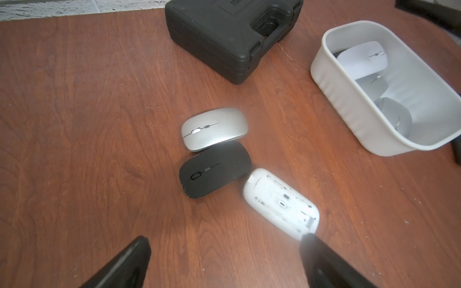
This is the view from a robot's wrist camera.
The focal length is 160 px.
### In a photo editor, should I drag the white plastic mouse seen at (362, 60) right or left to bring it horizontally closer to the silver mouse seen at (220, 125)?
left

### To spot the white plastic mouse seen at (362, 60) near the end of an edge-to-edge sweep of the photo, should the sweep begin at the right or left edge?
left

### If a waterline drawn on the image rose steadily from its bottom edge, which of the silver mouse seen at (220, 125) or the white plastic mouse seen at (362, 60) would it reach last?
the white plastic mouse

